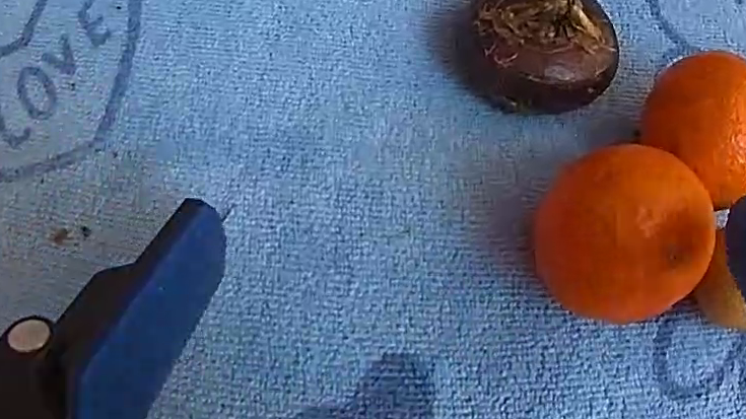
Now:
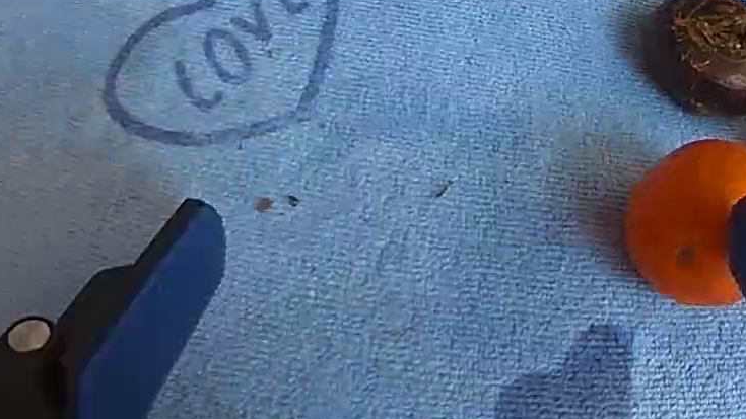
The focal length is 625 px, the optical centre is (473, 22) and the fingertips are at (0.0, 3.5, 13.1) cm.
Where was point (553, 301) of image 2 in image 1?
[341, 329]
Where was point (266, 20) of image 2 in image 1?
[72, 54]
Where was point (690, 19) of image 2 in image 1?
[495, 11]
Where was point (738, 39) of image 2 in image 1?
[552, 27]
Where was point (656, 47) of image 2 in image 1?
[468, 43]
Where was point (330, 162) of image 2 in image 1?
[121, 191]
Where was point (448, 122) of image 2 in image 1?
[236, 143]
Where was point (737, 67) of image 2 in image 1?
[552, 58]
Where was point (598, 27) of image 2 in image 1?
[406, 28]
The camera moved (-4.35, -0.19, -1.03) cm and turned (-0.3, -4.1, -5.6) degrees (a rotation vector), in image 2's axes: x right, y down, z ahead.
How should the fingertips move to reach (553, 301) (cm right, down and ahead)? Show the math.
In image 1: (341, 329)
Lens distortion: too large to triangulate
Depth ≈ 13.0 cm
Right of the camera ≈ 1.8 cm
Down from the camera ≈ 6.3 cm
From the fingertips = (right, down, depth) - fingertips = (1.8, 6.3, 13.0) - (0.0, 3.5, 13.1) = (1.8, 2.8, -0.1) cm
If I closed now, would that point be between the fingertips? no
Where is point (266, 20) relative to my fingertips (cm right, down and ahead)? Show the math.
In image 1: (72, 54)
Lens distortion: too large to triangulate
Depth ≈ 16.5 cm
Right of the camera ≈ -5.7 cm
Down from the camera ≈ -0.1 cm
From the fingertips = (right, down, depth) - fingertips = (-5.7, -0.1, 16.5) - (0.0, 3.5, 13.1) = (-5.7, -3.6, 3.4) cm
If I closed now, would that point be between the fingertips? no
